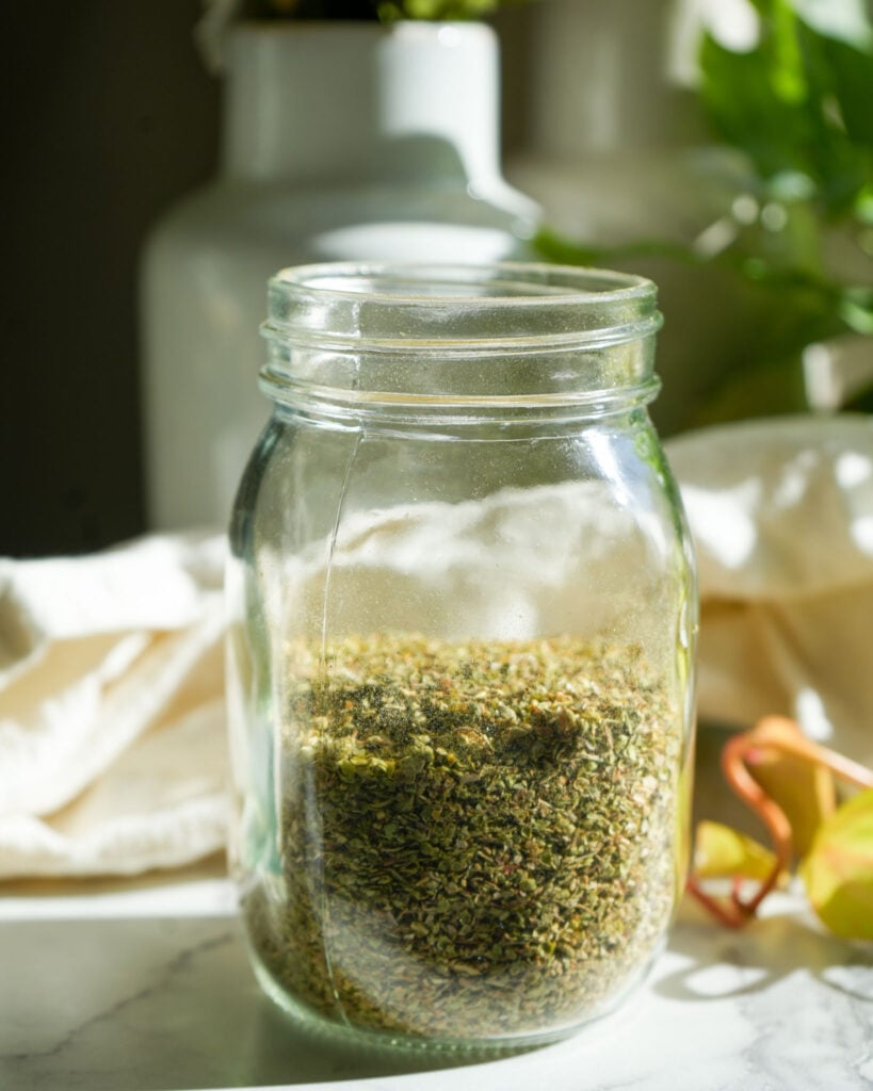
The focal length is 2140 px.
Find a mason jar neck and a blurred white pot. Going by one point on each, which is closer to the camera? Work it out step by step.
Mason jar neck: at (461, 337), depth ≈ 37.1 cm
Blurred white pot: at (311, 200), depth ≈ 54.8 cm
Compare the depths: 37.1 < 54.8
Closer to the camera: mason jar neck
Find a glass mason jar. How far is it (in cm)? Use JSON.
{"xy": [457, 651], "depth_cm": 37.0}
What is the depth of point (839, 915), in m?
0.420
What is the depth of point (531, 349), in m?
0.366
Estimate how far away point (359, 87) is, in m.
0.549
